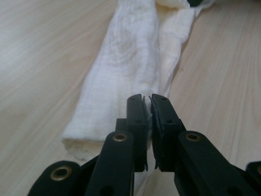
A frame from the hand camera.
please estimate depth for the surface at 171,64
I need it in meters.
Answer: It's 0.176 m away.
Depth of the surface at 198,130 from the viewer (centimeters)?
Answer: About 14.4 cm from the camera.
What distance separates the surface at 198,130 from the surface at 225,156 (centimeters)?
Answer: My estimate is 2.6 cm.
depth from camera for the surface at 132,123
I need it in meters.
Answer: Roughly 0.078 m.
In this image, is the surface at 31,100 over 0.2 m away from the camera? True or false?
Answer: false
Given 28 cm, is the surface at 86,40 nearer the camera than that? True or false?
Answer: true
